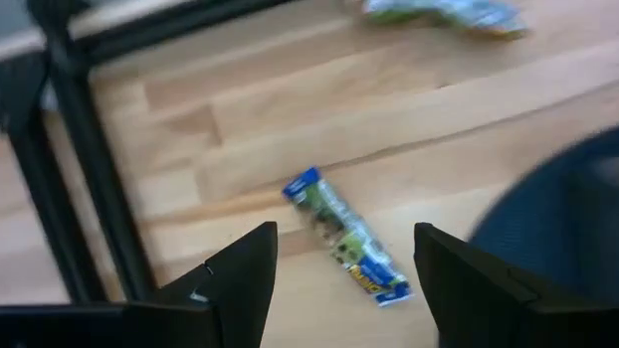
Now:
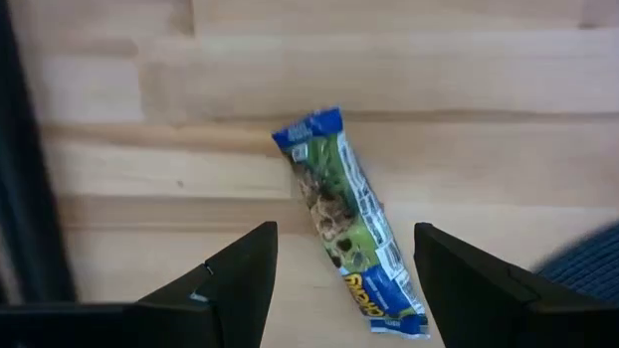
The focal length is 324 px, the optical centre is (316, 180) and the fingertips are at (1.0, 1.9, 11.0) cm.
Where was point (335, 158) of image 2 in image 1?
[321, 195]
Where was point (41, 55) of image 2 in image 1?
[135, 179]
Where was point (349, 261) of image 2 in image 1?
[348, 258]
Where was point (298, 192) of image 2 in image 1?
[306, 222]
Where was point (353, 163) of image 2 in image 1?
[333, 195]
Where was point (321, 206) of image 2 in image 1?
[320, 226]
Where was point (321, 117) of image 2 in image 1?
[308, 173]
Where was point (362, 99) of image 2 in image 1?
[330, 156]
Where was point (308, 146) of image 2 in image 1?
[305, 192]
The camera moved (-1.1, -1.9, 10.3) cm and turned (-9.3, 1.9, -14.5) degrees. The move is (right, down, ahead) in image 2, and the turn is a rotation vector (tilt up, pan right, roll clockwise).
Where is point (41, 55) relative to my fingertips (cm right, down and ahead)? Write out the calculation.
Same point in image 1: (135, 179)
Lens distortion: small
Corrected for the turn = (135, 179) rotated by (9.3, -1.9, 14.5) degrees = (129, 77)
Disparity in x = 129 − 41 = 88 px
Pixels from centre = 129 − 316 = -187 px
Depth = (focal length × move right − pixels from centre × move ahead) / disparity = (324 × (-1.1) − (-187) × 10.3) / 88 = (-356.4 − (-1926.1)) / 88 = 1569.7 / 88 = 17.8 cm
Right of the camera ≈ -15.3 cm
Down from the camera ≈ -7.0 cm
Offset = (right, down, depth) − fingertips = (-15.3, -7.0, 17.8) − (1.0, 1.9, 11.0) = (-16.3, -8.9, 6.8) cm
Would closing now pinch that exact spot? no
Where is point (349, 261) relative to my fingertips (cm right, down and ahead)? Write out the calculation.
Same point in image 1: (348, 258)
Lens distortion: small
Corrected for the turn = (348, 258) rotated by (9.3, -1.9, 14.5) degrees = (323, 208)
Disparity in y = 208 − 261 = -53 px
Pixels from centre = 208 − 180 = 28 px
Depth = (focal length × move down − pixels from centre × move ahead) / disparity = (324 × (-1.9) − 28 × 10.3) / (-53) = (-615.6 − 288.4) / (-53) = -904 / (-53) = 17.1 cm
Right of the camera = (x − centre x) × depth / focal length = (349 − 316) × 17.1 / 324 = 1.7 cm
Down from the camera = (y − centre y) × depth / focal length = (261 − 180) × 17.1 / 324 = 4.3 cm
Offset = (right, down, depth) − fingertips = (1.7, 4.3, 17.1) − (1.0, 1.9, 11.0) = (0.7, 2.4, 6.1) cm
Would closing now pinch that exact spot? no
